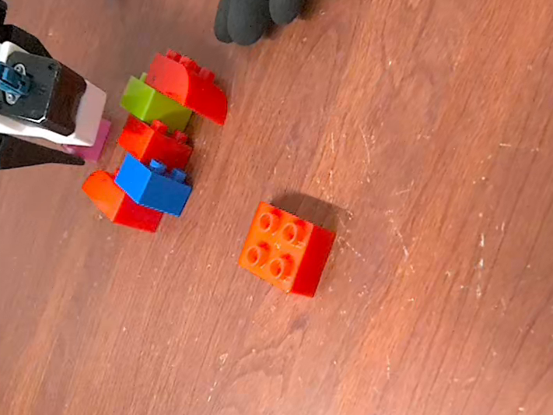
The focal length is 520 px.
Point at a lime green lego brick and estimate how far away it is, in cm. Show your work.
Position in the image: (145, 100)
Edge pixels: (127, 85), (183, 129)
Span in pixels = √((183 − 127)² + (129 − 85)²) = 71 px
True span ≈ 4.2 cm
Distance from the camera = focal length × true span ÷ span in pixels = 520 × 4.2 ÷ 71 = 30.8 cm
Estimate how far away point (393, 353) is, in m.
0.218
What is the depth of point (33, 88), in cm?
27.7
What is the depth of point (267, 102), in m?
0.291
